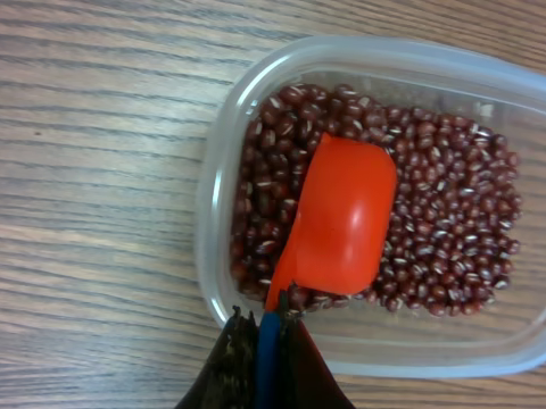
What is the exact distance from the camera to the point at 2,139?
0.560 ft

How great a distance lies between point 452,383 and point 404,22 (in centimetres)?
21.8

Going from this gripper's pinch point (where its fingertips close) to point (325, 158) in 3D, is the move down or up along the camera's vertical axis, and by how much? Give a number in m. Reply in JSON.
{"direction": "up", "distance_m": 0.051}

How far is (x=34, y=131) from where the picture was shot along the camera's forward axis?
172 millimetres

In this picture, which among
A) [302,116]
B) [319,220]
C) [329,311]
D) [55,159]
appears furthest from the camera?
[329,311]

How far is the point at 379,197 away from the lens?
127 mm

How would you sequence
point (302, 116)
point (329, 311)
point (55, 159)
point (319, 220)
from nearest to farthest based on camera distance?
point (319, 220) → point (302, 116) → point (55, 159) → point (329, 311)

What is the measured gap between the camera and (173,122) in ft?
0.594

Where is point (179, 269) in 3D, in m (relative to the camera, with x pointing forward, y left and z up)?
(0.193, 0.049, -0.034)

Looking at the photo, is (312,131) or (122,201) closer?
(312,131)

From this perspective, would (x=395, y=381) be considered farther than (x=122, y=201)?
Yes

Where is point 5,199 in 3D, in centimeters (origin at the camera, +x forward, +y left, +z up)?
(17.5, 12.7, 0.2)

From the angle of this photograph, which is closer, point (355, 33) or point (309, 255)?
point (309, 255)

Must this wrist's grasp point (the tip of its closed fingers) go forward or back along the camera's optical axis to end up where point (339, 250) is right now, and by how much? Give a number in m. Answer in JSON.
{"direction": "forward", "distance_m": 0.029}

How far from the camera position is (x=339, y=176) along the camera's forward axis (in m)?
0.126

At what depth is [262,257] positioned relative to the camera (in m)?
0.149

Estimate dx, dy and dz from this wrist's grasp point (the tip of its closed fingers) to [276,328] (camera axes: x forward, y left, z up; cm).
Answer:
(-1.2, 0.0, 0.7)

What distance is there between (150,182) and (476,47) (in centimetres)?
18.8

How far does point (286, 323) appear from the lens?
0.086 meters

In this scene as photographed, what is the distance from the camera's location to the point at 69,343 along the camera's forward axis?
0.190 meters

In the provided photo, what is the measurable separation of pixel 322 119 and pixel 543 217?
170mm

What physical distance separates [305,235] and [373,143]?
62 mm

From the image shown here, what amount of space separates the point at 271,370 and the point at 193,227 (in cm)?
12.7

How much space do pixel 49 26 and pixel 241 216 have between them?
0.409 ft

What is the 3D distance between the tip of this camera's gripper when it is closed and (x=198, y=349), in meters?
0.123

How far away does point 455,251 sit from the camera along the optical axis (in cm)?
17.6

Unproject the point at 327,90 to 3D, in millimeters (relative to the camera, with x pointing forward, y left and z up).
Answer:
(146, -22, 45)
